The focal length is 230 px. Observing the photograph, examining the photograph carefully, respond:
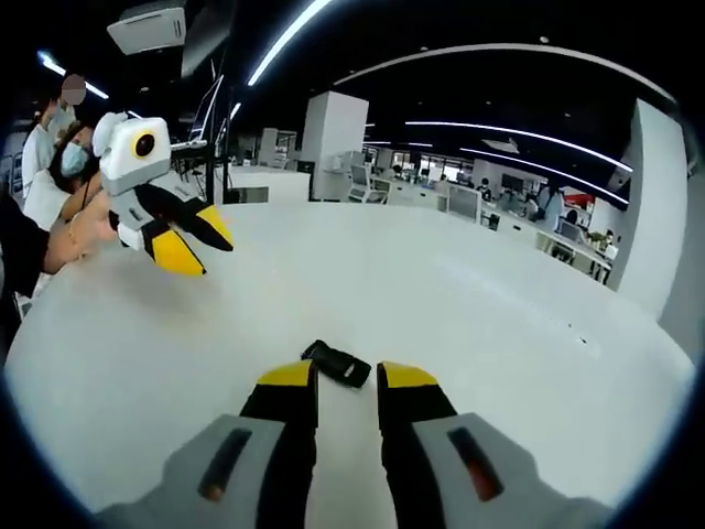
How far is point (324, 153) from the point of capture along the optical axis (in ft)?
12.242

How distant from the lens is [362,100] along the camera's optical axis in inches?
145.75

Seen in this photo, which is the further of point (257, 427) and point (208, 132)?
point (208, 132)

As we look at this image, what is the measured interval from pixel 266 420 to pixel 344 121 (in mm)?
4470

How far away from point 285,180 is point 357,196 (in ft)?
4.624

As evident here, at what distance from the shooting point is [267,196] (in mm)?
1794

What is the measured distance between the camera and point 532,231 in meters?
1.588

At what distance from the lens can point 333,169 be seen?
3.739 metres

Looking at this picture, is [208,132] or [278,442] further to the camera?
[208,132]

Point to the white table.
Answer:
(495, 331)

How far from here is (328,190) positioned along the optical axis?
3955mm

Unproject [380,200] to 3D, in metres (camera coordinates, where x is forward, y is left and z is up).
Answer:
(2.987, -0.354, 0.784)

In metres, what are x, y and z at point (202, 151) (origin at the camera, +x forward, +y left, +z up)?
(0.581, 0.519, 0.363)

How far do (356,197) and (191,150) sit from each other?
264.4cm

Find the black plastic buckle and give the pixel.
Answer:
(338, 365)

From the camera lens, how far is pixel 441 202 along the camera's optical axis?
223.0 centimetres

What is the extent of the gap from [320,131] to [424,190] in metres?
2.425

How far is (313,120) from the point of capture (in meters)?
3.759
